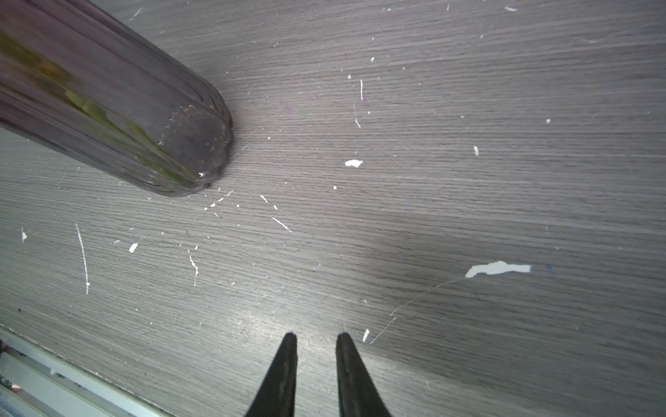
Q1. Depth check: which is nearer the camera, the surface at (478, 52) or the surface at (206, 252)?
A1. the surface at (478, 52)

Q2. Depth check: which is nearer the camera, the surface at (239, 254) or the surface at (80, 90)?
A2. the surface at (80, 90)

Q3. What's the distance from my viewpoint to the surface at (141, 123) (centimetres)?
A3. 16.8 cm

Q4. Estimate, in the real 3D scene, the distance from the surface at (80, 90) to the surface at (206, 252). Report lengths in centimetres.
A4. 13.0 cm

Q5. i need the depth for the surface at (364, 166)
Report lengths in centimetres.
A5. 17.7 cm

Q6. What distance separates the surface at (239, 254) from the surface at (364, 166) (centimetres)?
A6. 12.3 cm

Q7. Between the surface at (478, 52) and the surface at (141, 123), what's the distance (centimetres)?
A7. 24.5 cm

